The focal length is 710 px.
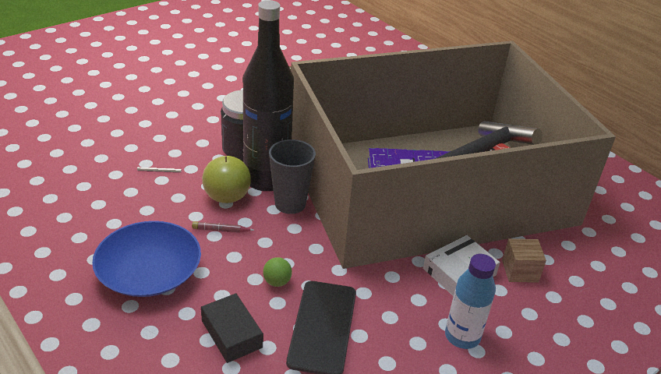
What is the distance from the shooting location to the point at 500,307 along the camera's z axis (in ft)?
3.184

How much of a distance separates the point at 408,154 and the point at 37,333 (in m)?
0.634

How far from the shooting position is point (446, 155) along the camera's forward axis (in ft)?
3.530

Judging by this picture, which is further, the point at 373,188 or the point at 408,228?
the point at 408,228

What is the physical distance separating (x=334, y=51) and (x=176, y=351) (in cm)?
83.4

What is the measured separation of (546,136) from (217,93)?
60.9cm

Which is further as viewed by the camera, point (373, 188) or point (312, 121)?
point (312, 121)

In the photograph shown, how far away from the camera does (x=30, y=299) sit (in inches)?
36.50

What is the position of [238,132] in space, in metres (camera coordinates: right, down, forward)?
(-0.149, -0.089, 1.150)

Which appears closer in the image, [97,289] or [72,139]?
[97,289]

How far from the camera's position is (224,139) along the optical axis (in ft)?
3.859

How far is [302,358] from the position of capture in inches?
34.33

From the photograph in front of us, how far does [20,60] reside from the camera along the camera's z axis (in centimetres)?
140.4

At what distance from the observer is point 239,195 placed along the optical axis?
1.080m

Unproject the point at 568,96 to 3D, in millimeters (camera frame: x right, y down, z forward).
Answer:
(369, -141, 1095)

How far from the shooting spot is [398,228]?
0.992 metres

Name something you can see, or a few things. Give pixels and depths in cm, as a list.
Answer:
- cup [291,176]: 103.8 cm
- bottle [266,98]: 102.6 cm
- bowl [146,258]: 99.4 cm

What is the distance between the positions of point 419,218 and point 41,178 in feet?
1.972
